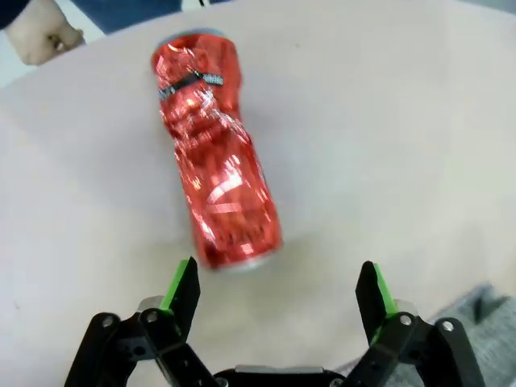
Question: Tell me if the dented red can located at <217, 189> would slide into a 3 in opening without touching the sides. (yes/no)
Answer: Yes.

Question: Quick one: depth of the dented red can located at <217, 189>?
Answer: The dented red can located at <217, 189> sits about 0.144 m away.

